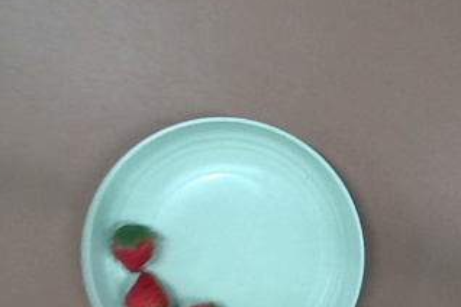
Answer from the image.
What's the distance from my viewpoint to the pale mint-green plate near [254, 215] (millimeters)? ~416 mm
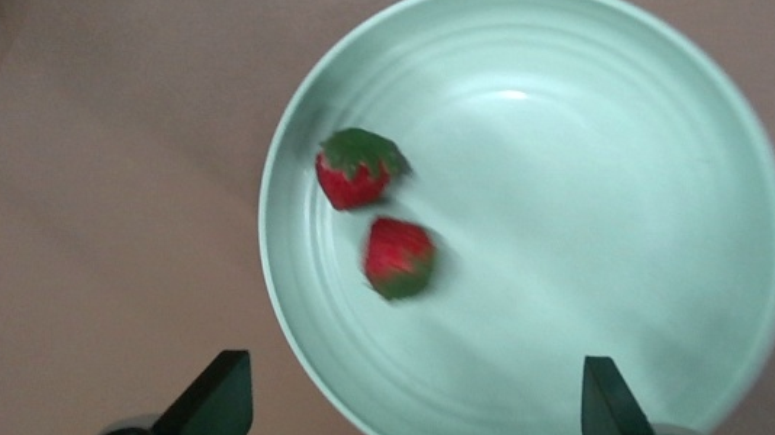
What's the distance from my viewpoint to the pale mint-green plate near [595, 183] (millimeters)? ~224 mm
